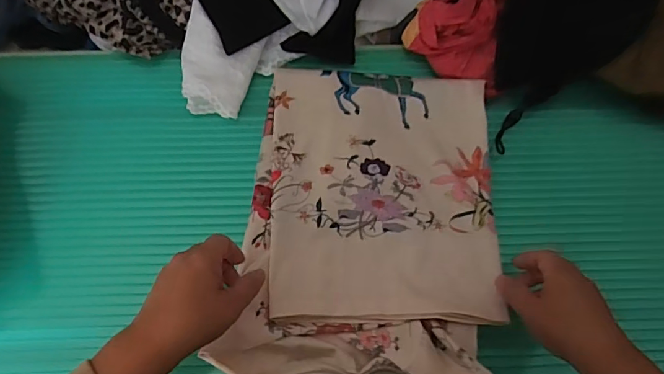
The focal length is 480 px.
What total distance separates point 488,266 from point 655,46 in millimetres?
309

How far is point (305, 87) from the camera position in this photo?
0.56 metres

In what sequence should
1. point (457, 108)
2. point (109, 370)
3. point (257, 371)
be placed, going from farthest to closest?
1. point (457, 108)
2. point (257, 371)
3. point (109, 370)

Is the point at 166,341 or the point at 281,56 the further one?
the point at 281,56

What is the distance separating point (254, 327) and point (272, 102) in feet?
0.84

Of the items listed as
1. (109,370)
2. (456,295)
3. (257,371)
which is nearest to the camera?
(109,370)

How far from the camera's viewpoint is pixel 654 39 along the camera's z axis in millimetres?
582

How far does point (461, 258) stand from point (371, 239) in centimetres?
9.0

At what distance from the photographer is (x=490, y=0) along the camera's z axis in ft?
1.93

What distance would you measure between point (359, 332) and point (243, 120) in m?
0.27

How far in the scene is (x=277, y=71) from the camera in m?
0.57

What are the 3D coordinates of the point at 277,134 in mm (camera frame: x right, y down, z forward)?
(-61, -57, 527)

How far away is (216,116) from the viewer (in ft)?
1.82

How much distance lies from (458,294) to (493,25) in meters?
0.31

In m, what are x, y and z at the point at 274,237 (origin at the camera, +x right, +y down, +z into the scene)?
(-0.059, 0.052, 0.480)

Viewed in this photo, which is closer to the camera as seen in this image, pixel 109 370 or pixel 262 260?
pixel 109 370

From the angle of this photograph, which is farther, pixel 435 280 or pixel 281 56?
pixel 281 56

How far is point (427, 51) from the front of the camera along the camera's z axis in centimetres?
60.4

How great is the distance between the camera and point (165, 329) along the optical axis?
32.9 centimetres

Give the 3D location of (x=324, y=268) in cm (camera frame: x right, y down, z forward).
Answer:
(-0.9, 8.4, 48.6)

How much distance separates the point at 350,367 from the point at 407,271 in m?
0.12

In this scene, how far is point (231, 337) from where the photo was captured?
43.1 centimetres

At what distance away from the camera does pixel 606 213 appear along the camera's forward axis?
0.59 meters
